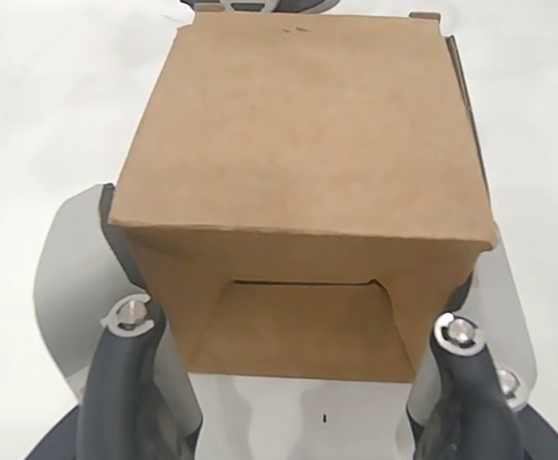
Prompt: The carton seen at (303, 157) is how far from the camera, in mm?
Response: 101 millimetres.

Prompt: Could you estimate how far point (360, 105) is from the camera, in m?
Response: 0.112 metres.

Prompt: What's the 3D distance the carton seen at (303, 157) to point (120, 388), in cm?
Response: 5.8 centimetres.

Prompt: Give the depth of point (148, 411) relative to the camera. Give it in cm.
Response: 7.7 centimetres.

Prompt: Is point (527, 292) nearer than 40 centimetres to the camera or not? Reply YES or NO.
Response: YES.

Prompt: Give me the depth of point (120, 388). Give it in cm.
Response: 7.5 centimetres.

